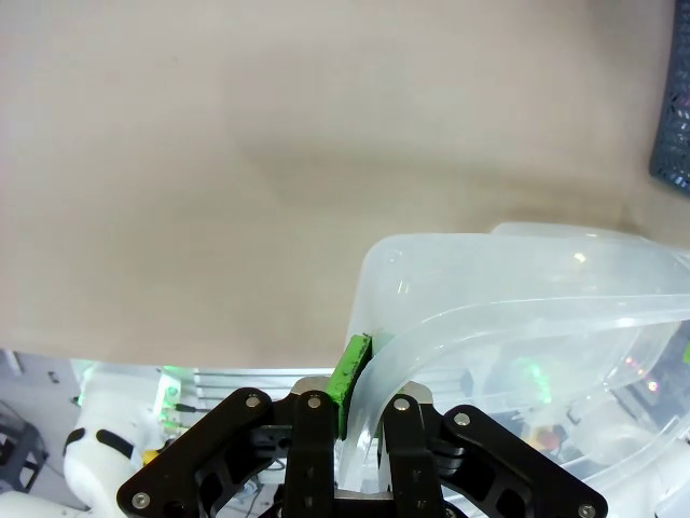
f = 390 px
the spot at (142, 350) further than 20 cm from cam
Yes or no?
Yes.
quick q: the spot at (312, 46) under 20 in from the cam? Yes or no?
Yes.
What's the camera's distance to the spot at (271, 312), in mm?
412 mm.
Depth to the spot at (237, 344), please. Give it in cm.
42.5 cm.
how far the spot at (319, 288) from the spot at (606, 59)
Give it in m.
0.417 m.
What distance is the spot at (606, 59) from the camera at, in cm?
32.5 cm.
